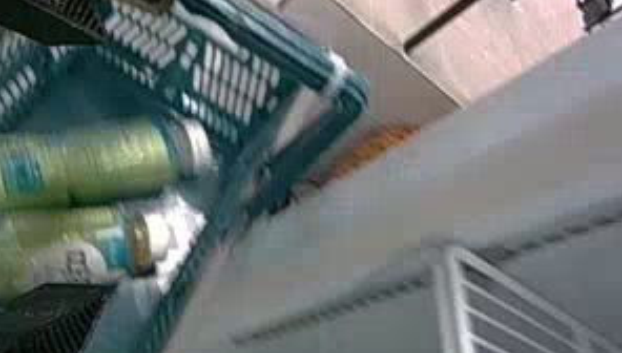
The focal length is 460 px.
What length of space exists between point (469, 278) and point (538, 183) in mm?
83

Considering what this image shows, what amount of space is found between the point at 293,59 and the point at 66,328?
124 mm

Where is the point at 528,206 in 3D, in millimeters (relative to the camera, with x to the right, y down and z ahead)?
(122, 17, 271)

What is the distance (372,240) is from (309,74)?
158 millimetres

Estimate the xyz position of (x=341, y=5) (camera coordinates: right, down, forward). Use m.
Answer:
(0.055, -0.319, 0.847)

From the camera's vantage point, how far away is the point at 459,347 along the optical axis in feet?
0.819

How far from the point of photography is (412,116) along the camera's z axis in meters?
1.016

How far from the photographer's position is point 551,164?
0.244m

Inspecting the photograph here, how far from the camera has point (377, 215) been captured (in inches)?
11.46

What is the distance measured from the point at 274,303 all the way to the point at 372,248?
0.130 metres

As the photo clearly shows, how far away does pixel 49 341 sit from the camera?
4.93 inches

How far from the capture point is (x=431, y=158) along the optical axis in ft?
0.874

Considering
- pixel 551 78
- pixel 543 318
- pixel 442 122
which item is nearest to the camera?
pixel 551 78

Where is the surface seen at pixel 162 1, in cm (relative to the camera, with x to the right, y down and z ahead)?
(-5.7, -6.8, 16.8)

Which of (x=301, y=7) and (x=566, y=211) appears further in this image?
(x=301, y=7)

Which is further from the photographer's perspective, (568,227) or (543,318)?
(543,318)

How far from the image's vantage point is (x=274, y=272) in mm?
367

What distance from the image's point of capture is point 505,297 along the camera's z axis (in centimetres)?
32.9

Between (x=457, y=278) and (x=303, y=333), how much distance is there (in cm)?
22.0

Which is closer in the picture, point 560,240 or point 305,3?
point 560,240

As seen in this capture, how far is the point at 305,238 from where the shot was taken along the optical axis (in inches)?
13.17

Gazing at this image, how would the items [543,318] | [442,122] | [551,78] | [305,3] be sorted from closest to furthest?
[551,78] → [442,122] → [543,318] → [305,3]

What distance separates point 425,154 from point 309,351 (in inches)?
12.20
